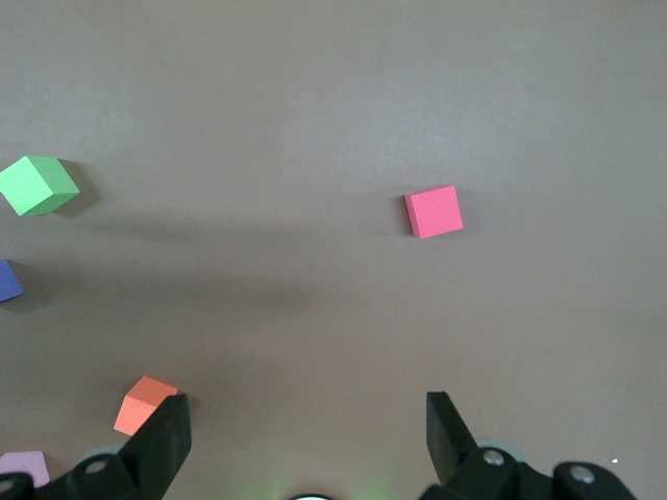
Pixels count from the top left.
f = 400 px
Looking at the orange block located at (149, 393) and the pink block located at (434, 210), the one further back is the orange block.
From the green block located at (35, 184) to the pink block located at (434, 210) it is twenty-one inches.
